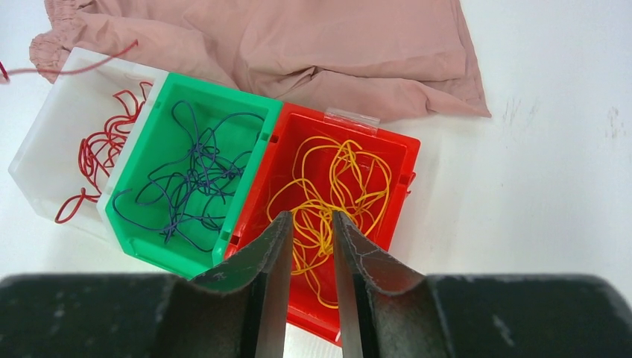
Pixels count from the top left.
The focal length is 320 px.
For the next grasp on the white bin at 80,106, shift left or shift right?
left

Determine the axial distance between the fingertips and the white bin at 80,106. (Unit: cm)
20.1

